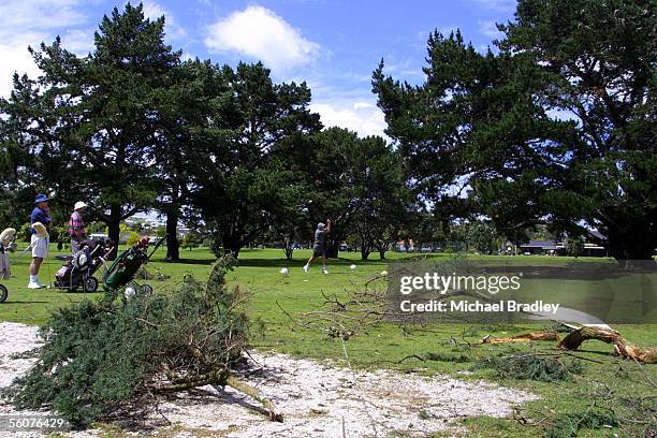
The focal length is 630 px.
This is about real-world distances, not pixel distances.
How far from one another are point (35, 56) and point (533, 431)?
3561cm

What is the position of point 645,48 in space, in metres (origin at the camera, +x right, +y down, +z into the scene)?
(13.15, -7.05, 26.02)

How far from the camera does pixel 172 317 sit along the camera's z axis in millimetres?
5730

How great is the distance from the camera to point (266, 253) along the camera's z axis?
221 ft

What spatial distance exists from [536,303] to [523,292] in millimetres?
284

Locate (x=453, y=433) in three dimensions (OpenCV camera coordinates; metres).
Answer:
(0.92, 1.57, 4.61)

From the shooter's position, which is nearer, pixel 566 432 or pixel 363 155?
pixel 566 432

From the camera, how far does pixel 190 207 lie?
38.9 meters

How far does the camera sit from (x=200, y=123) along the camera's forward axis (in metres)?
36.7

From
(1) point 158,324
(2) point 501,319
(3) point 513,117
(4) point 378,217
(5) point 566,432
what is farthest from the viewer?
(4) point 378,217

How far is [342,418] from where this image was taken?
4891 mm

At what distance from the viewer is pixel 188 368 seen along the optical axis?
561 centimetres

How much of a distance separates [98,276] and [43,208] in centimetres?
503

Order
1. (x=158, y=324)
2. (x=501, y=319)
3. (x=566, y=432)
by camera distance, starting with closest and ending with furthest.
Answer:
(x=566, y=432) → (x=158, y=324) → (x=501, y=319)

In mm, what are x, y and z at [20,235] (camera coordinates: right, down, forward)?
(-18929, 1024, 38625)

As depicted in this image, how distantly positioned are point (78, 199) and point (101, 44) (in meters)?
8.89

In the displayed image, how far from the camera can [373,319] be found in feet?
33.2

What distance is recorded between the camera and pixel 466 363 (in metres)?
7.28

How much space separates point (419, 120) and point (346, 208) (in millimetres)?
24288

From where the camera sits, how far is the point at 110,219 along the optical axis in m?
35.1

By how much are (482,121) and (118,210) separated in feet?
66.6

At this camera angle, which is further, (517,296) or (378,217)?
(378,217)

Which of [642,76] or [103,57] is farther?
[103,57]
